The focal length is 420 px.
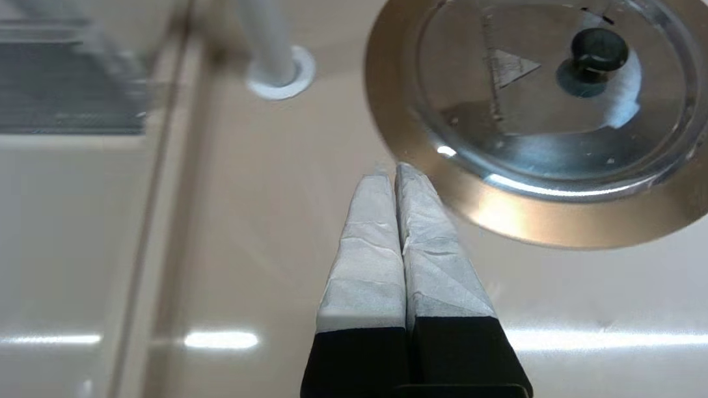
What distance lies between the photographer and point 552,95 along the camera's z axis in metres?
0.340

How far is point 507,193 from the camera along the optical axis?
0.308 m

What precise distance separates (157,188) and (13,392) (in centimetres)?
15.7

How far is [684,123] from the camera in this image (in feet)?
1.062

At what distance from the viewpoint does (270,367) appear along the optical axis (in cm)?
26.6

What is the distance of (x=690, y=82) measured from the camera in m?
0.339

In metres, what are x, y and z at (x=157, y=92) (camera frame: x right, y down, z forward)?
(-0.157, -0.085, 0.336)

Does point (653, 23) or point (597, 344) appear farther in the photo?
point (653, 23)

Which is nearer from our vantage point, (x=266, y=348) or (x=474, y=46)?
(x=266, y=348)

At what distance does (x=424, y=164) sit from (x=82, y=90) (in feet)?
0.833

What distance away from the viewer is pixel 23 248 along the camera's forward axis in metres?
0.307

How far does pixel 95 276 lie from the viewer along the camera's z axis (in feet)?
0.970

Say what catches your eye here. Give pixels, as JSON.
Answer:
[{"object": "bronze rim ring", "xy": [562, 224]}]

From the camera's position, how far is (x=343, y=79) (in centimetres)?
36.4

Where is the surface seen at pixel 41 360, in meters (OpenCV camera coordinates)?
(-0.206, 0.107, 0.273)

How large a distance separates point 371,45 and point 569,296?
0.256 meters
